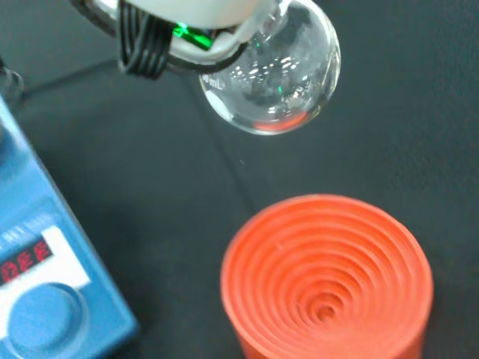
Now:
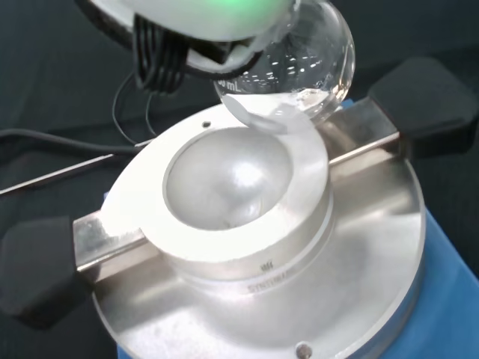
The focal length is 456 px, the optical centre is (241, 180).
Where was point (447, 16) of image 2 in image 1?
[106, 46]
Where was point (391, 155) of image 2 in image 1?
out of view
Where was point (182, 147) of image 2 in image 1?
out of view
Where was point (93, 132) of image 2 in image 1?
out of view
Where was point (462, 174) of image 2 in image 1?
[92, 128]
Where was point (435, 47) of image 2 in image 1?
[94, 64]
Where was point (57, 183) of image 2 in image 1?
out of view
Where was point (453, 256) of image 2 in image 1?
[21, 142]
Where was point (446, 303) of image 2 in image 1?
[9, 163]
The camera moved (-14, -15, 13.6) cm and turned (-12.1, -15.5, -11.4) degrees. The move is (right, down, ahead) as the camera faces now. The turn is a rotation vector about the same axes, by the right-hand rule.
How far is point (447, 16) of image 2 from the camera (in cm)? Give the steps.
In image 1: (106, 46)
Lens distortion: small
Without the rotation = (106, 46) rotated by (12.1, 15.5, 11.4) degrees = (267, -74)
Disparity in x = 267 − 447 = -180 px
Pixels from centre = 267 − 241 = 26 px
Depth = (focal length × move right − pixels from centre × move ahead) / disparity = (456 × (-14) − 26 × 13.6) / (-180) = (-6384 − 353.6) / (-180) = -6737.6 / (-180) = 37.4 cm
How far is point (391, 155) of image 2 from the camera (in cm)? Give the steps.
In image 1: out of view, so can't triangulate
Depth ≈ 18.1 cm
